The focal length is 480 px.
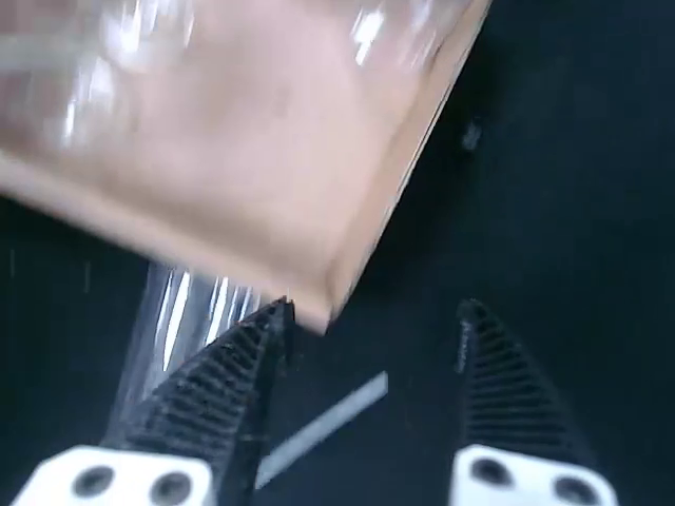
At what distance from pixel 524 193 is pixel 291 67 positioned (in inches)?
4.40

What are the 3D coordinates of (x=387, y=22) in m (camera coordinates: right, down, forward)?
(0.023, -0.093, 0.199)

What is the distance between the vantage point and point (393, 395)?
0.673 feet

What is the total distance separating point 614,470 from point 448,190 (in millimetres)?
146

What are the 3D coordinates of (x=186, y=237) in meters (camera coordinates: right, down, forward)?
(-0.057, -0.004, 0.187)

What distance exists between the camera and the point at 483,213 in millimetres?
205

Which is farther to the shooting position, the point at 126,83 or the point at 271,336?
the point at 126,83

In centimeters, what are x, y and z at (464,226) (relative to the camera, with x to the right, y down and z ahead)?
(5.7, -0.9, 20.5)

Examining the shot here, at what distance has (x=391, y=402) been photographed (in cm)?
20.5

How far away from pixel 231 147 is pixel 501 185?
0.115 m

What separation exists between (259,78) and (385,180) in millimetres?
67

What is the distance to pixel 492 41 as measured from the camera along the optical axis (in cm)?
20.3

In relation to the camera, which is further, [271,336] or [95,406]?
[95,406]

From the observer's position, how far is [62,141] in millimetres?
192

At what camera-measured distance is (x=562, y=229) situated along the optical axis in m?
0.208

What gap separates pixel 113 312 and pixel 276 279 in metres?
0.069

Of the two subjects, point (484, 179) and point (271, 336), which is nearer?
point (271, 336)

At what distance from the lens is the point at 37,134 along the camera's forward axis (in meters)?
0.191

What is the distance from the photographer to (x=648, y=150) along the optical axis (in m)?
0.209

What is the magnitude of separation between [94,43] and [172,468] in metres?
0.178

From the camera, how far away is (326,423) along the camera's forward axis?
0.668 feet
